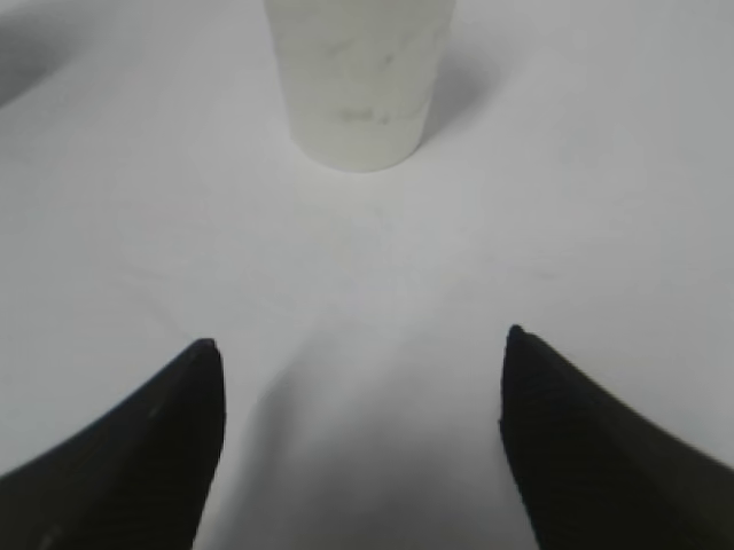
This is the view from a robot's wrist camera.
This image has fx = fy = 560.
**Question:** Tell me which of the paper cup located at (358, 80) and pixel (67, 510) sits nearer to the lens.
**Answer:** Pixel (67, 510)

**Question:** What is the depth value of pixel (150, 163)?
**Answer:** 8.4 in

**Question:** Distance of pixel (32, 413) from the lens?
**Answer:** 5.9 in

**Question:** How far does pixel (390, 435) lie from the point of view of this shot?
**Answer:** 5.9 in

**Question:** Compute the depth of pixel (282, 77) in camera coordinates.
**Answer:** 7.6 in

